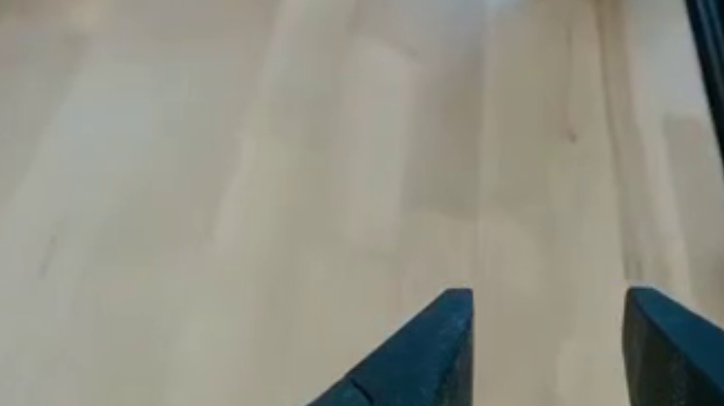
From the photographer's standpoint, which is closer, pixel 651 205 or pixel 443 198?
pixel 443 198

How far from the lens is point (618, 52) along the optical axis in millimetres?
543

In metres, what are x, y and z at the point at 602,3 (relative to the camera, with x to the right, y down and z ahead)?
(0.202, -0.168, 0.575)

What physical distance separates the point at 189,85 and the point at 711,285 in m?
0.34

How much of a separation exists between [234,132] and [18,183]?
108 mm

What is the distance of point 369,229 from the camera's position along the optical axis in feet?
1.33

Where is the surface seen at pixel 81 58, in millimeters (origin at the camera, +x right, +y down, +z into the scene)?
(-154, -81, 430)

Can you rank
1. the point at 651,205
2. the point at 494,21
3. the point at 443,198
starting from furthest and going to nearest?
the point at 494,21 → the point at 651,205 → the point at 443,198

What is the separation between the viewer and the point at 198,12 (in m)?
0.47

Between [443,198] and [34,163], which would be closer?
[34,163]

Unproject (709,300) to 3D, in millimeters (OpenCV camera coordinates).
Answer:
(218, 62, 424)

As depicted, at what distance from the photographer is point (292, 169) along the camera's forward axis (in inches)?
16.41

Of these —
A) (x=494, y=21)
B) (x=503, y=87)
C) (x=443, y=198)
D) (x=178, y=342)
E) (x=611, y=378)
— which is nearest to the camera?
(x=178, y=342)

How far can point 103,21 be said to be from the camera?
45.0 centimetres

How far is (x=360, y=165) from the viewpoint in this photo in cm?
42.9

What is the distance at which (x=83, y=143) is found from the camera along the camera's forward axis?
400 mm

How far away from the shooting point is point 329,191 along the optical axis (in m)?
0.41

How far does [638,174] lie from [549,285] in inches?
4.88

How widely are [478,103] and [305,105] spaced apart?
0.382 feet

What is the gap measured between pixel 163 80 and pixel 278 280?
14.2 centimetres

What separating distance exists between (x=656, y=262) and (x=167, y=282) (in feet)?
0.94

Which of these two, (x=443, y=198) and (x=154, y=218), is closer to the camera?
(x=154, y=218)

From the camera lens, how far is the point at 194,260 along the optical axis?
375mm
